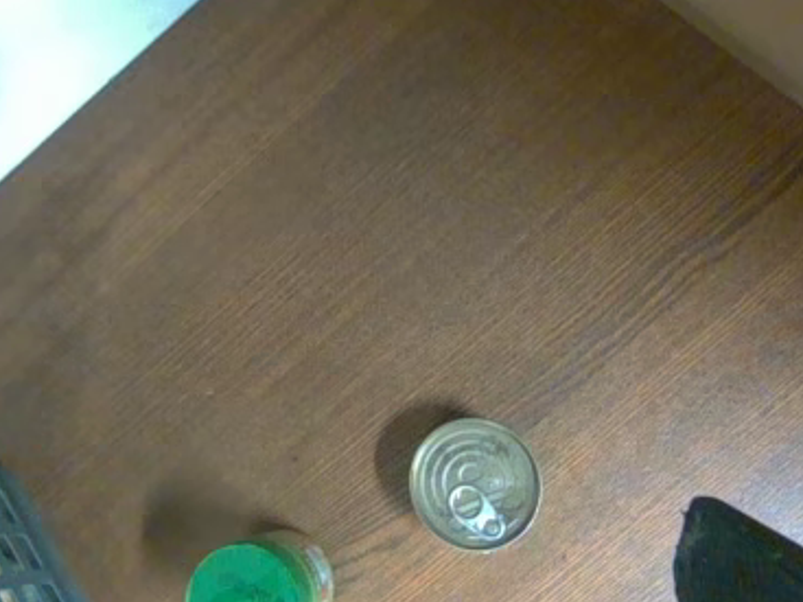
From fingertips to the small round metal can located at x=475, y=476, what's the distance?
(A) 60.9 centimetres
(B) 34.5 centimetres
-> B
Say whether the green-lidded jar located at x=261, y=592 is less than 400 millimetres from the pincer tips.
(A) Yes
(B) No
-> A
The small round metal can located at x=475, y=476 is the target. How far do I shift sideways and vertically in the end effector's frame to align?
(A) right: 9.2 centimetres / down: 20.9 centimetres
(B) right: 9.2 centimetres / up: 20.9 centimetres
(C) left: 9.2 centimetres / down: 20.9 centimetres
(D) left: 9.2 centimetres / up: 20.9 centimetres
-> A
